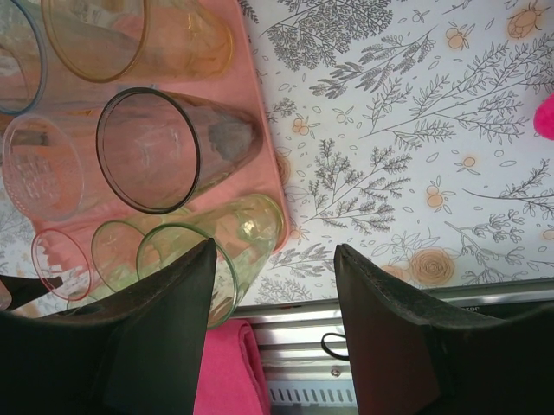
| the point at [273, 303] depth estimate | 15.5 in. |
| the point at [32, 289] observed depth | 14.4 in. |
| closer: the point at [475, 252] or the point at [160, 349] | The point at [160, 349]. |
